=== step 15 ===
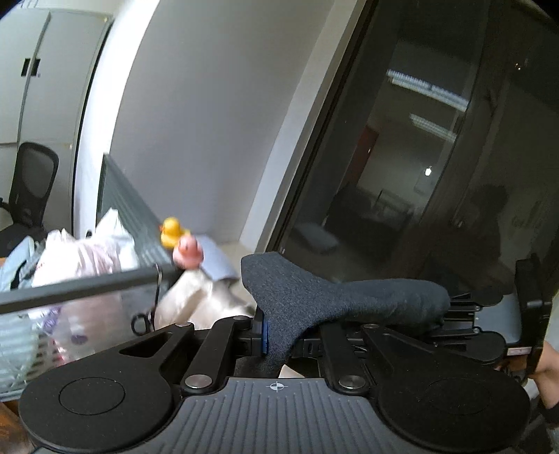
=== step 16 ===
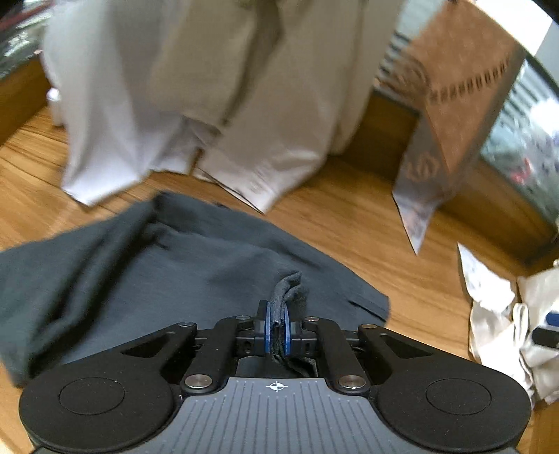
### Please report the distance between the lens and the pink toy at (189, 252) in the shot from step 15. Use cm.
33.5 cm

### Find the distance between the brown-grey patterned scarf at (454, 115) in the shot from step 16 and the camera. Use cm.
28.0 cm

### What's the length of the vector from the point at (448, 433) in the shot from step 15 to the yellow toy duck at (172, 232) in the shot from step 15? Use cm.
38.3 cm

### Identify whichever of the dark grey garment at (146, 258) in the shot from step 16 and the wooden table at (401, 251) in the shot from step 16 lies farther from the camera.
the wooden table

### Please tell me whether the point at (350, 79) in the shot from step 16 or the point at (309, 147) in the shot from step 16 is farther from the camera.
the point at (309, 147) in the shot from step 16

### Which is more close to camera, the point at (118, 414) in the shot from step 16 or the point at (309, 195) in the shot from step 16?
the point at (118, 414) in the shot from step 16

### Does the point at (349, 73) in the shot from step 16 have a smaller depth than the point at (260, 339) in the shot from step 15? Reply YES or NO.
NO

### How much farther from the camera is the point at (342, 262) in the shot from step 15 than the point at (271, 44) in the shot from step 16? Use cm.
111.5 cm

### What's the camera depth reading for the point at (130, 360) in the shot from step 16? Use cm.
6.1 cm

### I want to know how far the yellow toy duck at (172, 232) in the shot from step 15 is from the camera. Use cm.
36.1 cm

